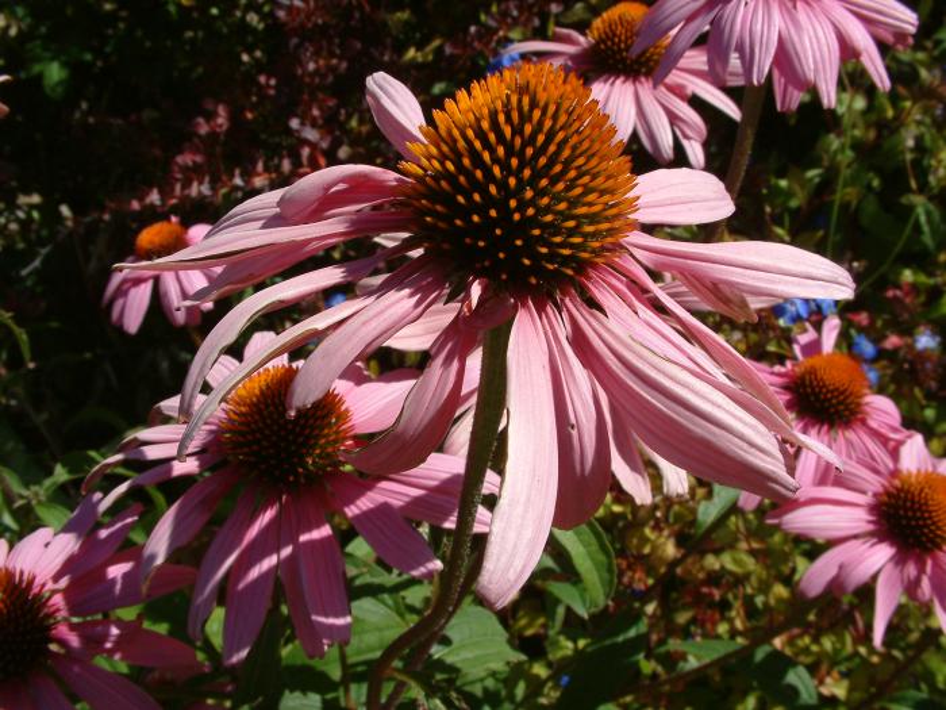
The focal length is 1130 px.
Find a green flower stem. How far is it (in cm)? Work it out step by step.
Position in the image: (465, 513)
Edges: (379, 707), (511, 323)
Span in pixels = √((511 - 379)² + (707 - 323)²) = 406 px
True span ≈ 5.8 cm
Distance = focal length · true span / span in pixels = 1130 · 5.8 / 406 = 16.1 cm
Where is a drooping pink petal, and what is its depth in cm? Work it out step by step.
Position in the image: (522, 465)
Edges: (506, 603), (533, 306)
Span in pixels = √((533 - 506)² + (603 - 306)²) = 298 px
True span ≈ 3.8 cm
Distance = focal length · true span / span in pixels = 1130 · 3.8 / 298 = 14.4 cm
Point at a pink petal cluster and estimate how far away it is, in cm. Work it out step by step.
Position in the image: (549, 346)
Edges: (149, 265), (814, 444)
Span in pixels = √((814 - 149)² + (444 - 265)²) = 689 px
True span ≈ 9.7 cm
Distance = focal length · true span / span in pixels = 1130 · 9.7 / 689 = 15.9 cm
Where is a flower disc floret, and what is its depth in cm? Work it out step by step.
Position in the image: (522, 180)
Edges: (406, 185), (633, 180)
Span in pixels = √((633 - 406)² + (185 - 180)²) = 227 px
True span ≈ 3.5 cm
Distance = focal length · true span / span in pixels = 1130 · 3.5 / 227 = 17.4 cm
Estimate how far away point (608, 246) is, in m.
0.174
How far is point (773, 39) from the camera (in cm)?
22.1
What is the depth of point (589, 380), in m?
0.160
